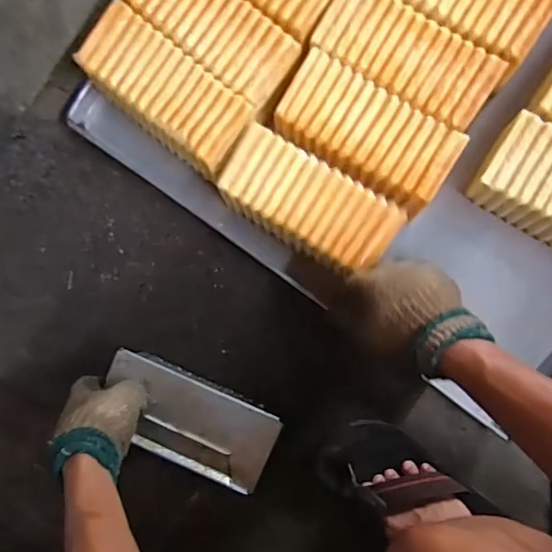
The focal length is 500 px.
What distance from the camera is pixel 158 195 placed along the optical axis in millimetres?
650

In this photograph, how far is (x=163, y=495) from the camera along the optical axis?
618 mm

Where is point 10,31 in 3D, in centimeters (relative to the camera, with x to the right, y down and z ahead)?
(-34.2, -30.3, 69.0)

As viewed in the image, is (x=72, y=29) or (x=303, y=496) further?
(x=72, y=29)

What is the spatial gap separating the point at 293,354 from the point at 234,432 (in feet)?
0.41

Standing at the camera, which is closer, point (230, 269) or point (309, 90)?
point (309, 90)

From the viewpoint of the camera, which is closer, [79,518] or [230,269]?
[79,518]

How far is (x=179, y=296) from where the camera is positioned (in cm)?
64.3

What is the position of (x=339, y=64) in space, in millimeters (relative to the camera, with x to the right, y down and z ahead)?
(63, -212, 576)

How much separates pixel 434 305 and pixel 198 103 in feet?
1.08

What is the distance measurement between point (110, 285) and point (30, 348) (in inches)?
5.36

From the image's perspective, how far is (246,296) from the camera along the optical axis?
62.4cm

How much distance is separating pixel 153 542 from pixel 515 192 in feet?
1.96

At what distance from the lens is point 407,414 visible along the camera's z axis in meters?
0.60

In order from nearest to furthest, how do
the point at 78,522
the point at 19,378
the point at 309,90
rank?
the point at 78,522, the point at 309,90, the point at 19,378

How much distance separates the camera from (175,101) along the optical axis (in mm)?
579

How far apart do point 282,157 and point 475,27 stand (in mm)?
227

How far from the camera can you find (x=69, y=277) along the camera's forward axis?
64.7 centimetres

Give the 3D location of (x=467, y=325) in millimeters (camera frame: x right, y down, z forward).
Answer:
(164, 46, 440)

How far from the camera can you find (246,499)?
0.65 metres

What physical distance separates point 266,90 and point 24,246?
359mm

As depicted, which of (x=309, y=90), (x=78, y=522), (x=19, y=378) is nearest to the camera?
(x=78, y=522)

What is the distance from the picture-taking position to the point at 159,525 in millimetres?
606
